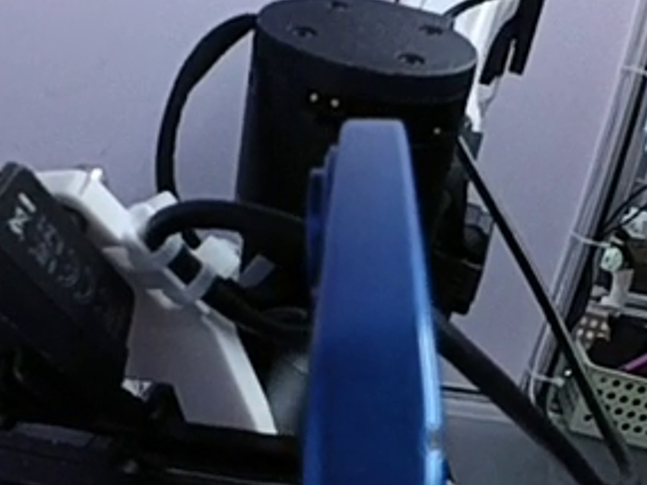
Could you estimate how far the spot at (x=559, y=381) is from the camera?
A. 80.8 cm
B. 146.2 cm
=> A
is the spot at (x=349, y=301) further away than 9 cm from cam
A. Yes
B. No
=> B
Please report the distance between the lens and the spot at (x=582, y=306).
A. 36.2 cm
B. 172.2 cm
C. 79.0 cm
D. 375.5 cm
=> C
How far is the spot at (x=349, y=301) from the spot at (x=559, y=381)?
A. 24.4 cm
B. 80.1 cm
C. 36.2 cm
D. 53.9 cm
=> B
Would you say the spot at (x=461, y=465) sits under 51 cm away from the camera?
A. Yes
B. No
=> B
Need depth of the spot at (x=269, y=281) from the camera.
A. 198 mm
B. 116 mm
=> A
